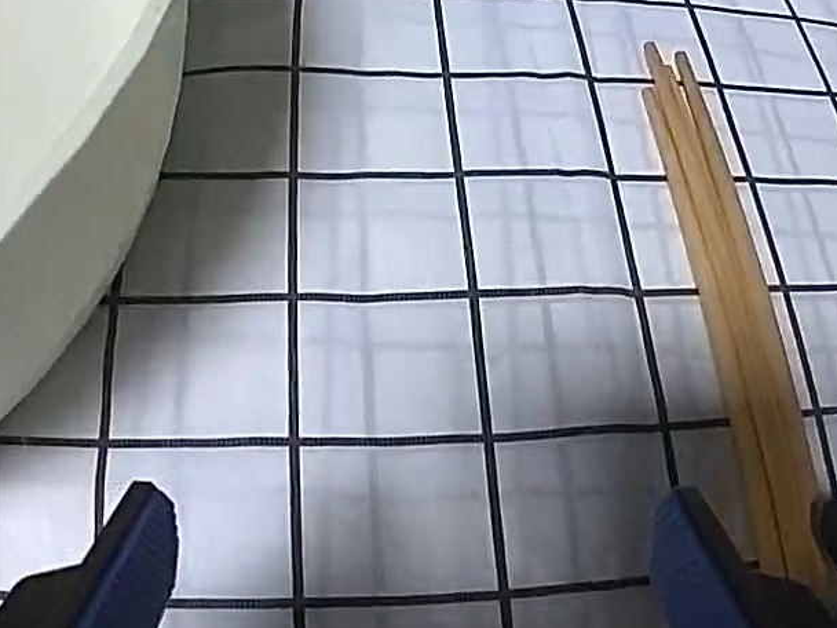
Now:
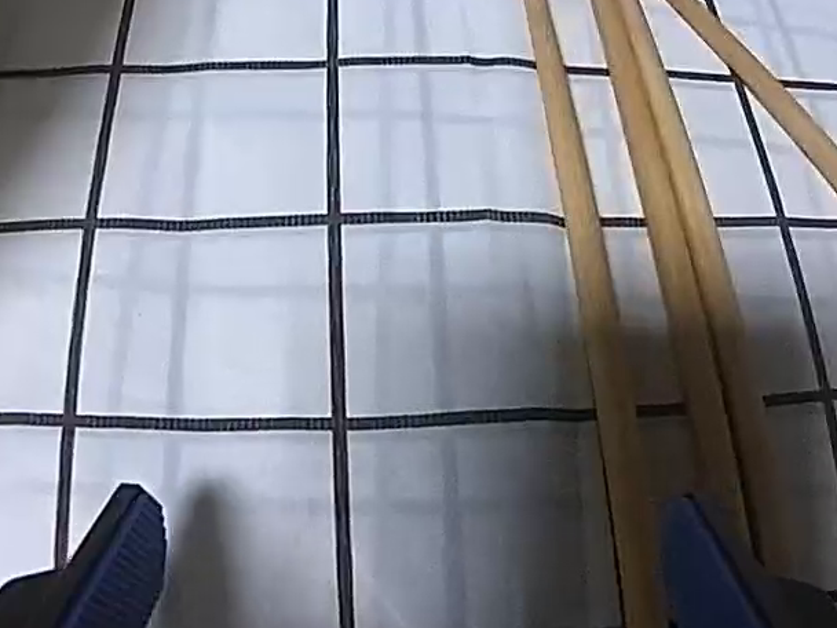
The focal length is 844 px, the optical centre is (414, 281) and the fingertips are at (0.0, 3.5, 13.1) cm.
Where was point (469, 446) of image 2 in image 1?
[578, 450]
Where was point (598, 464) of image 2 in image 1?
[667, 469]
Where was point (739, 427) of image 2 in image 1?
[764, 444]
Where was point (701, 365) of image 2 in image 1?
[737, 398]
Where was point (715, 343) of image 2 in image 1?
[745, 382]
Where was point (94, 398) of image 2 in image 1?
[311, 425]
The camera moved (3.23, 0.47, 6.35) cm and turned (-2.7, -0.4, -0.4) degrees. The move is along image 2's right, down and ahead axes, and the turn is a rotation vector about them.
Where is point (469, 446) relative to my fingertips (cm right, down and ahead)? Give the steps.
In image 1: (578, 450)
Lens distortion: small
Without the rotation = (578, 450) rotated by (2.7, 0.4, 0.4) degrees = (582, 410)
Parallax in x = 582 - 469 = 113 px
Pixels from centre = 582 - 414 = 168 px
Depth = (focal length * move right - pixels from centre * move ahead) / parallax = (844 * 3.23 - 168 * 6.35) / 113 = (2726.12 - 1066.8) / 113 = 1659.32 / 113 = 14.7 cm
Right of the camera = (x - centre x) * depth / focal length = (469 - 414) * 14.7 / 844 = 1.0 cm
Down from the camera = (y - centre y) * depth / focal length = (446 - 281) * 14.7 / 844 = 2.9 cm
Offset = (right, down, depth) - fingertips = (1.0, 2.9, 14.7) - (0.0, 3.5, 13.1) = (1.0, -0.6, 1.6) cm
Between the fingers? no
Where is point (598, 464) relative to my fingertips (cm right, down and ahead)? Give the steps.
In image 1: (667, 469)
Lens distortion: too large to triangulate
Estimated depth ~ 14.3 cm
Right of the camera = (x - centre x) * depth / focal length = (598 - 414) * 14.3 / 844 = 3.1 cm
Down from the camera = (y - centre y) * depth / focal length = (464 - 281) * 14.3 / 844 = 3.1 cm
Offset = (right, down, depth) - fingertips = (3.1, 3.1, 14.3) - (0.0, 3.5, 13.1) = (3.1, -0.4, 1.2) cm
Between the fingers? maybe
